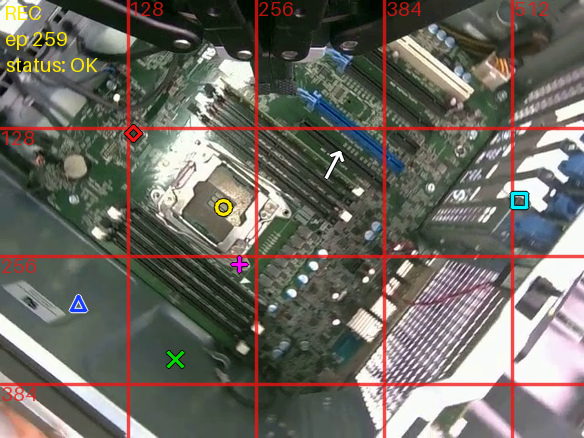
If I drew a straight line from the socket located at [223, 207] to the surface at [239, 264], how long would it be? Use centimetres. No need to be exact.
5
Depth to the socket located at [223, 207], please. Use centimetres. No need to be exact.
30
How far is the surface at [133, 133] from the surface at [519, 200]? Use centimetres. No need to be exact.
28
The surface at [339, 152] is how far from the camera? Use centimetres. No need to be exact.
29
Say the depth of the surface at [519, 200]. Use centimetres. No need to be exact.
20
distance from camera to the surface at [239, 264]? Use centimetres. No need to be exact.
30
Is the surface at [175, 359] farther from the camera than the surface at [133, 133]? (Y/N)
N
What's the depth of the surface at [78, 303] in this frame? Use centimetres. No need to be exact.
22
